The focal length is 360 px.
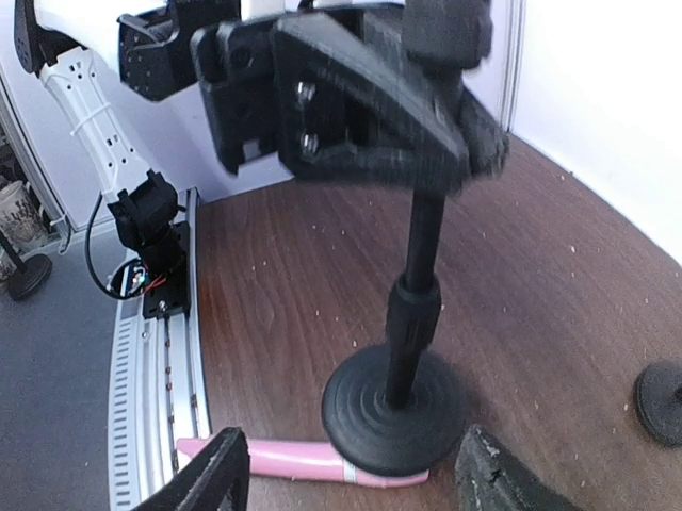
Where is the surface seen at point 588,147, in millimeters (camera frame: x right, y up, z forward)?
(479, 209, 584)

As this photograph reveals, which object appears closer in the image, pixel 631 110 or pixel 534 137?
pixel 631 110

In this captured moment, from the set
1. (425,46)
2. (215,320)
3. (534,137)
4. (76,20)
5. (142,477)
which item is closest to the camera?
(425,46)

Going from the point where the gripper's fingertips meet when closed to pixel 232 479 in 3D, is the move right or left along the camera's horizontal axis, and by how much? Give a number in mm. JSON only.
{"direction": "left", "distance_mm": 31}

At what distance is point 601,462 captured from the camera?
0.251 m

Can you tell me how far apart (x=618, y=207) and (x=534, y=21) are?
42.3 cm

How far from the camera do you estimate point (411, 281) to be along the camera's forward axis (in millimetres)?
148

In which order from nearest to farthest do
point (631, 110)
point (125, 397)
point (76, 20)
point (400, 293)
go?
point (400, 293) < point (76, 20) < point (125, 397) < point (631, 110)

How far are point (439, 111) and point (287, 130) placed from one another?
61 millimetres

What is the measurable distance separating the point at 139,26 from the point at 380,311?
1.223 ft

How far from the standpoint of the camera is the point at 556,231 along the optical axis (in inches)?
19.58

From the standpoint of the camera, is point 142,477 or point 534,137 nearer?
point 142,477

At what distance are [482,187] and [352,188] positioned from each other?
0.745 feet

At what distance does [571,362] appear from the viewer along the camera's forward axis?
13.35 inches

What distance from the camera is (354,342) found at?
392 millimetres

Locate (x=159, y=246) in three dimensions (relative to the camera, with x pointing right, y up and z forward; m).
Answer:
(-0.254, 0.009, 0.448)

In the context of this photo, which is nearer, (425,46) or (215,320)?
(425,46)

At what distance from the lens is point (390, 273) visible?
0.465 metres

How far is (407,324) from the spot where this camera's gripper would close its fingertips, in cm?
7.5

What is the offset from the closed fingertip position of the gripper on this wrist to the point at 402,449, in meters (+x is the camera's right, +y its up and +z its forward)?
(0.036, -0.079, 0.126)

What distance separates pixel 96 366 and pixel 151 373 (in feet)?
0.304

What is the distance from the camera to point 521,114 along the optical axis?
741 mm

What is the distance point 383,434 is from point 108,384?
1.126 ft

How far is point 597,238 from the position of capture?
477 mm

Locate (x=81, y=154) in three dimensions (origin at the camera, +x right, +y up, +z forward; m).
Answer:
(-0.489, 0.181, 0.526)

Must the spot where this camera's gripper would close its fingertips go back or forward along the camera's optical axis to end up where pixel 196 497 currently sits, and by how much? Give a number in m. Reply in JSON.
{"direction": "back", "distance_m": 0.033}

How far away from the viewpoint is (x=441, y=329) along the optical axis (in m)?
0.395
